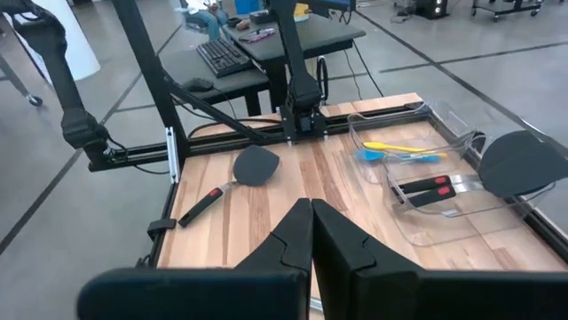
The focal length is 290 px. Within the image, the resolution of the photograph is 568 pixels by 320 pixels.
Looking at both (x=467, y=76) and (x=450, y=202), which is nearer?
(x=450, y=202)

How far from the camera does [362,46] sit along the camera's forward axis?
397.9 cm

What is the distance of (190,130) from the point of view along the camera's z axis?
0.973 metres

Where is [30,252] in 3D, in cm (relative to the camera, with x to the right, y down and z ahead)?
(-155.9, 56.4, 175.6)

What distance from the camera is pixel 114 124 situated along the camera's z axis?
297.3 centimetres

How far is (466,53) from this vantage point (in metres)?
3.425

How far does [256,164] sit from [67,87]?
0.509 metres

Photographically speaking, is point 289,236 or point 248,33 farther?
point 248,33

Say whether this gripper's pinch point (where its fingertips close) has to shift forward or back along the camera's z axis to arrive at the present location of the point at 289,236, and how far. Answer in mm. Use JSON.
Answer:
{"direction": "back", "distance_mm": 38}

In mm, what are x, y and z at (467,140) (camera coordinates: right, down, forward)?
(450, -49, 705)

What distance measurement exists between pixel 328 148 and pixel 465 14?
5.285 meters

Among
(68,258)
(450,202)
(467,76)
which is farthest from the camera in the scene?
(467,76)

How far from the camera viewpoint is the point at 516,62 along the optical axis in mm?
3070

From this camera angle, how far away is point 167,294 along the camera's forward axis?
0.111 ft

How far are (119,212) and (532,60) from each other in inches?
165.56

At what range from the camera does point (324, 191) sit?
681 mm

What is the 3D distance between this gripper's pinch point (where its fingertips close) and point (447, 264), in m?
0.509

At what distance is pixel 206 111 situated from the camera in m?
0.783

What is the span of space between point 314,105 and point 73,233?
6.209 ft

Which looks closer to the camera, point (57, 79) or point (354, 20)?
point (57, 79)

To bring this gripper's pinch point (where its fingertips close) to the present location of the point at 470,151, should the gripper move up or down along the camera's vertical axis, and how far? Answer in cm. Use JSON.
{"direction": "up", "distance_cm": 4.1}

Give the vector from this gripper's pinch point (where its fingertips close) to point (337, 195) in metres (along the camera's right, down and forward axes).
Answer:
(0.112, 0.060, 0.556)

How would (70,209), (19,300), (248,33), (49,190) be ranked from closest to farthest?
(248,33), (19,300), (70,209), (49,190)

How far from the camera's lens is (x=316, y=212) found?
0.292 feet

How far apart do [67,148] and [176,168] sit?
261.9cm

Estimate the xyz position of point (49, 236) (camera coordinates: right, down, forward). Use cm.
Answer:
(-152.0, 49.0, 184.6)

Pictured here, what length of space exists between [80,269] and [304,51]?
5.569ft
